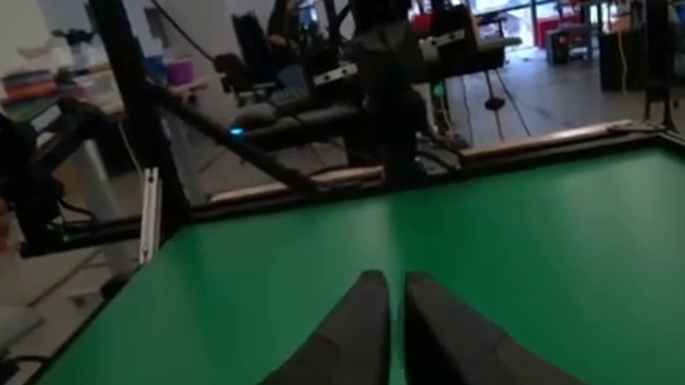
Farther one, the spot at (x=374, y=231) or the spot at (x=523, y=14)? The spot at (x=523, y=14).
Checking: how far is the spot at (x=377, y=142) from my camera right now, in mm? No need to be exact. 740 millimetres.
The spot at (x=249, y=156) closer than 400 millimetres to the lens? No.
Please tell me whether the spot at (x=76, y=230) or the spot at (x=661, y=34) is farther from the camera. The spot at (x=661, y=34).
